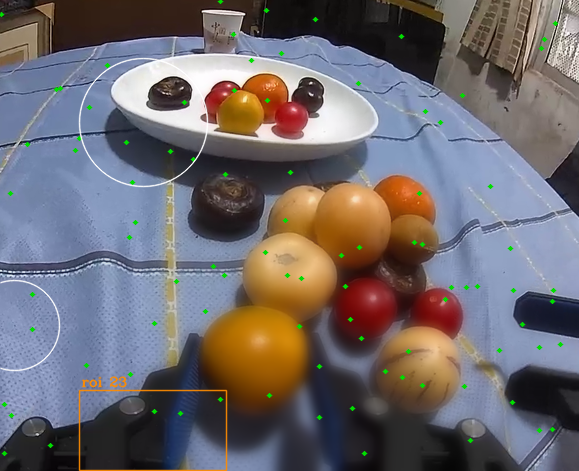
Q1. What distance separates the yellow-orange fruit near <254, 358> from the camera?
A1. 9.2 cm.

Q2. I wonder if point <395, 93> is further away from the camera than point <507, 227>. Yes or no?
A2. Yes.

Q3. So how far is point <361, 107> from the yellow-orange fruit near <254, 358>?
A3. 30.5 cm.

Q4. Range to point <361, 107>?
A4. 32.9 cm.

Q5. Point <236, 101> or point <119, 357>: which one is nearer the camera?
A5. Point <119, 357>.

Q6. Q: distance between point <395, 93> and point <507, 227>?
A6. 30.2 cm.

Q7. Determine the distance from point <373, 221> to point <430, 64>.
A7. 182.9 cm.

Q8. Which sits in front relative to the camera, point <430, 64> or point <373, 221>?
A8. Point <373, 221>.

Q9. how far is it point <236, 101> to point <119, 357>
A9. 20.2 cm.

